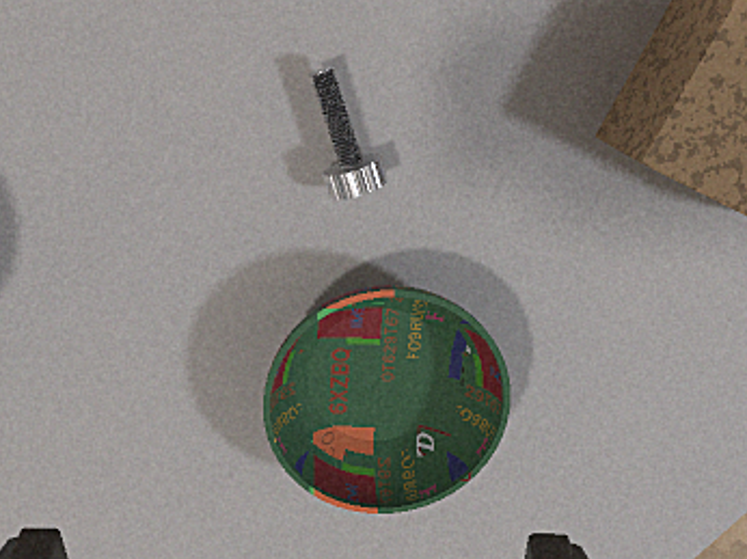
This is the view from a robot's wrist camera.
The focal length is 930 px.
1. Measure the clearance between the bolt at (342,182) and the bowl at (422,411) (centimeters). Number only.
2.8
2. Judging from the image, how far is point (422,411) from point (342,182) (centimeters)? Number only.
9.2
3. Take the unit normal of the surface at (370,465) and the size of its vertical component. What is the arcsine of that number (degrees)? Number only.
40
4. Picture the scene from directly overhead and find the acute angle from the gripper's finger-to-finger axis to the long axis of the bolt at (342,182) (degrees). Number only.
72
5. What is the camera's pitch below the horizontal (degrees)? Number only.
70
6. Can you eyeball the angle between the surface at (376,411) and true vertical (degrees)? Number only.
90
